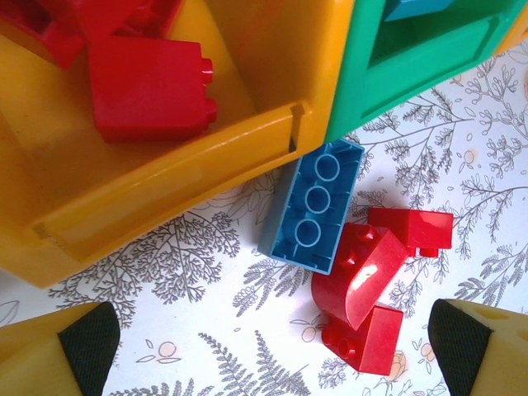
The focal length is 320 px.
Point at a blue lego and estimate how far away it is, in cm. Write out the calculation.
Position in the image: (303, 227)
Endpoints: (275, 188), (346, 210)
Span in the image = sqrt((346 - 275)**2 + (210 - 188)**2) = 74 px
Physical span ~ 3.5 cm
Distance = focal length * physical span / span in the image = 320 * 3.5 / 74 = 15.1 cm
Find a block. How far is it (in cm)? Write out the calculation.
Position in the image: (149, 82)
Endpoints: (91, 89), (204, 87)
Span in the image = sqrt((204 - 91)**2 + (89 - 87)**2) = 113 px
Physical span ~ 3.8 cm
Distance = focal length * physical span / span in the image = 320 * 3.8 / 113 = 10.8 cm
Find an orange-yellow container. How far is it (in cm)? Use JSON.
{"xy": [88, 197], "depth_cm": 9.6}
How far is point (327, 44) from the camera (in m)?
0.101
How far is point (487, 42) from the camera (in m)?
0.164
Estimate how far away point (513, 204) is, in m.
0.235
